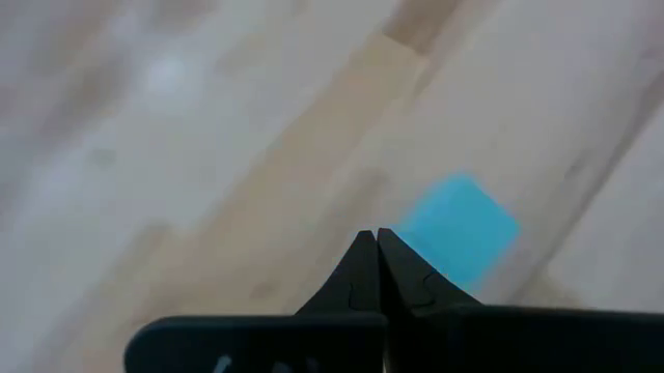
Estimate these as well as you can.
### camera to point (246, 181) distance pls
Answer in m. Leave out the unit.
0.169

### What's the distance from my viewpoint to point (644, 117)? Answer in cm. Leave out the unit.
15.5

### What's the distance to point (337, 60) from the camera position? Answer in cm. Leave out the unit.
18.3

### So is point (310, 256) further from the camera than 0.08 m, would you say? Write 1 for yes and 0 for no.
1

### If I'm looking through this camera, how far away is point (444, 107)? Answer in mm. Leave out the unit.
168

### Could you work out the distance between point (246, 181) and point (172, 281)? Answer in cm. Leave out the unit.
5.8

